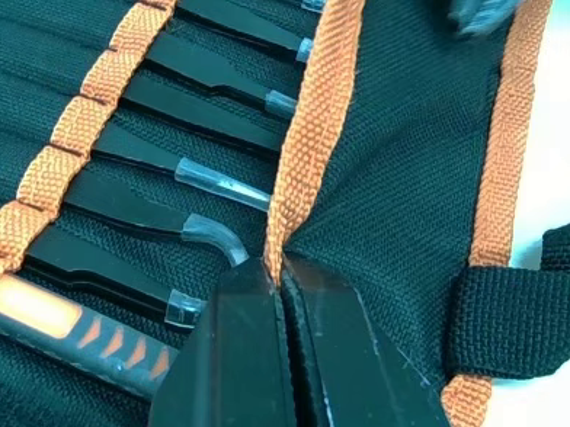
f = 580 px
How far is the spot at pixel x=28, y=99 to the spot at pixel x=0, y=291 (cm)? Answer: 5.1 cm
What's the as-the-crow-flies distance from the spot at pixel x=498, y=141 to the spot at pixel x=281, y=346 (cm)? Answer: 10.0 cm
Which is the more distant of the spot at pixel x=493, y=147 and the spot at pixel x=281, y=346? Answer: The spot at pixel x=493, y=147
